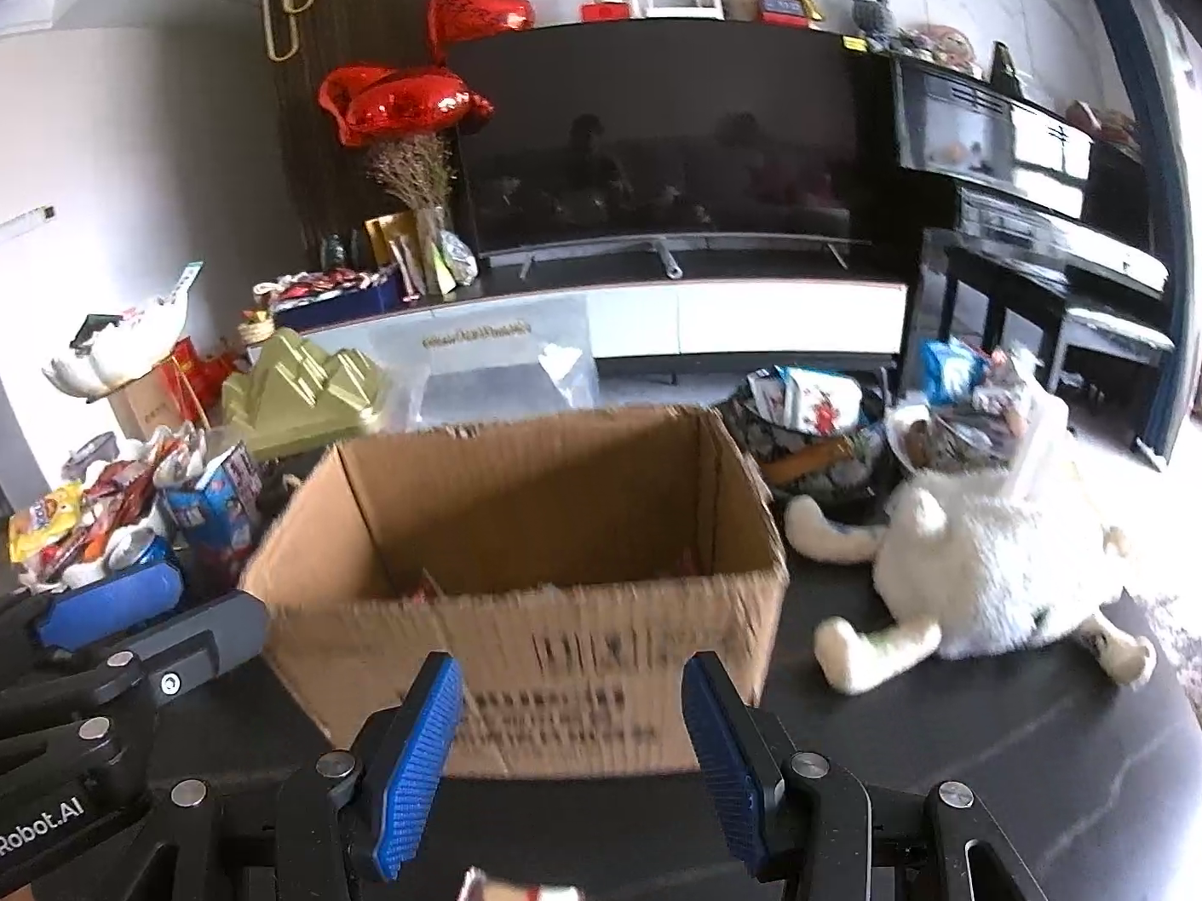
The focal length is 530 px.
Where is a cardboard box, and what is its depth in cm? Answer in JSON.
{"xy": [561, 532], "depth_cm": 34.3}
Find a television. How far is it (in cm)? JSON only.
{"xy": [623, 125], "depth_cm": 117.2}
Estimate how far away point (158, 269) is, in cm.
177.9
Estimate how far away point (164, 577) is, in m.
0.137
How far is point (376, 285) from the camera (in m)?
1.257
